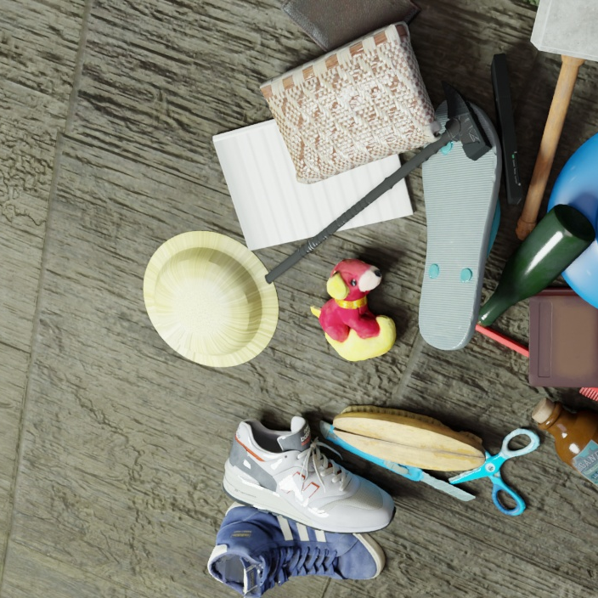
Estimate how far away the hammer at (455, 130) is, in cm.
87.6
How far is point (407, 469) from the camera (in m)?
1.003
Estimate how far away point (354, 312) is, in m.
0.898
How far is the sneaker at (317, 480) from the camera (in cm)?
100.3
